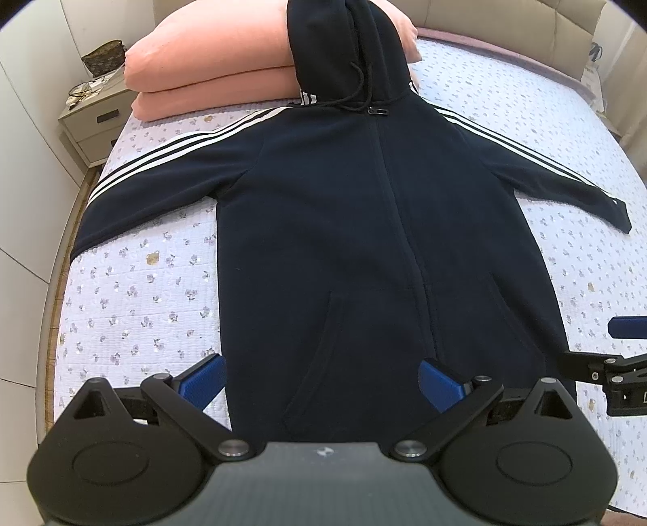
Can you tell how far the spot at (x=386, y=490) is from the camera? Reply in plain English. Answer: Roughly 5 cm from the viewpoint.
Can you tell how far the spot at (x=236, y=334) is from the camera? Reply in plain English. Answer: The camera is 34 cm from the spot at (x=236, y=334).
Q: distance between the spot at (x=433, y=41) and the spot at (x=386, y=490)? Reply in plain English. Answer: approx 127 cm
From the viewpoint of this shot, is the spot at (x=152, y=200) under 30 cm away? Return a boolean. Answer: False
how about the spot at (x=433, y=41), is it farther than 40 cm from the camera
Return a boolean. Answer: True
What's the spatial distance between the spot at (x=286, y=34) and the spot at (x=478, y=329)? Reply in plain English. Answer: Estimated: 59 cm.
